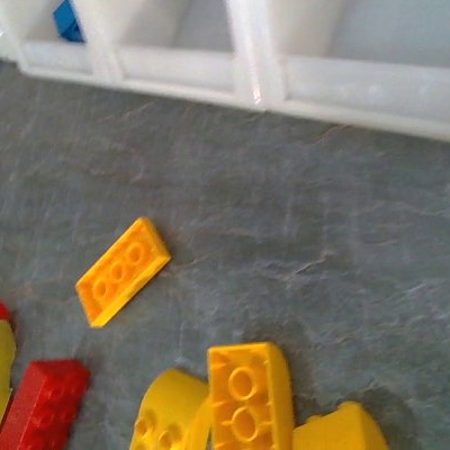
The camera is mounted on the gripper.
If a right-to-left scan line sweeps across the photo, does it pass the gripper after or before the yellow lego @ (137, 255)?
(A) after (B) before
(B) before

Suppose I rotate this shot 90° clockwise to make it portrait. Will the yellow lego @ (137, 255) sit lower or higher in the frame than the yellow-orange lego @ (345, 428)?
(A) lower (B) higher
(B) higher

